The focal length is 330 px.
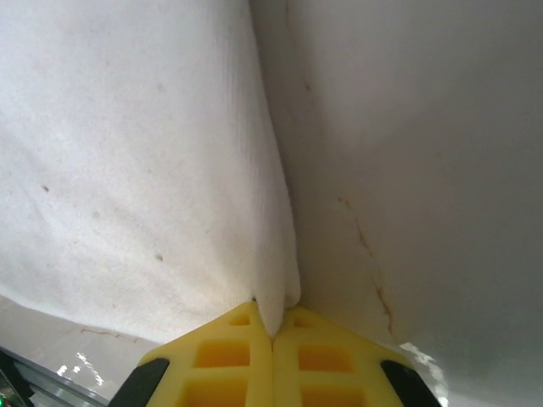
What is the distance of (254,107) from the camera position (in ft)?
0.224

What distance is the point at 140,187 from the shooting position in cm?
10.1

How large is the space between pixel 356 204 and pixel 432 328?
3.4 centimetres

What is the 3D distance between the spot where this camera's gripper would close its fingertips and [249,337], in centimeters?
2.3

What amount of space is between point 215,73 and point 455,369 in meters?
0.085

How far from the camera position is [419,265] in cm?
6.9

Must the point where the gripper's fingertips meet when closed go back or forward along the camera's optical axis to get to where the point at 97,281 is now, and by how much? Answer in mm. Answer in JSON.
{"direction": "forward", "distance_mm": 47}

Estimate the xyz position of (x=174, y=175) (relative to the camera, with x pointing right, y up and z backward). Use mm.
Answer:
(-26, 8, -92)

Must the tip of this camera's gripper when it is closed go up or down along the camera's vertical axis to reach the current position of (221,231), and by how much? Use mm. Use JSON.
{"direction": "up", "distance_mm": 26}

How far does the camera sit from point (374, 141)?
62 mm

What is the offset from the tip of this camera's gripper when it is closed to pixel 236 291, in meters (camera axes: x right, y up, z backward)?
(-0.011, 0.008, -0.004)

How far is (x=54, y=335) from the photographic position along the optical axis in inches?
8.41

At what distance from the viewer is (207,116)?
7.5 cm

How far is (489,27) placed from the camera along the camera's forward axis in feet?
0.155

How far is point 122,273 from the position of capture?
127mm

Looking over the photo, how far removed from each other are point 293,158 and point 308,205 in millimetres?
11

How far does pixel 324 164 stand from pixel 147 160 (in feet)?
0.172

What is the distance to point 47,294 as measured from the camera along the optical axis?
17.2cm

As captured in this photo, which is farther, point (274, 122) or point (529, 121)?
point (274, 122)

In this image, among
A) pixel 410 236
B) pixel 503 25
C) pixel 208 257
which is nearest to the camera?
pixel 503 25

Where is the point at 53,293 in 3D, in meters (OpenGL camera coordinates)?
(-0.110, -0.046, -0.167)

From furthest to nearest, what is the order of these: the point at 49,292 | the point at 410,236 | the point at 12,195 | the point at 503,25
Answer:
the point at 49,292, the point at 12,195, the point at 410,236, the point at 503,25

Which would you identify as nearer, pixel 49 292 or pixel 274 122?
pixel 274 122

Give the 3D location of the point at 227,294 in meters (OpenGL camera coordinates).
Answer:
(-0.013, -0.028, -0.101)

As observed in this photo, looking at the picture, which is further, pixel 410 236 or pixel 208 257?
pixel 208 257

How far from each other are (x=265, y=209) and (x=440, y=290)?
0.134ft
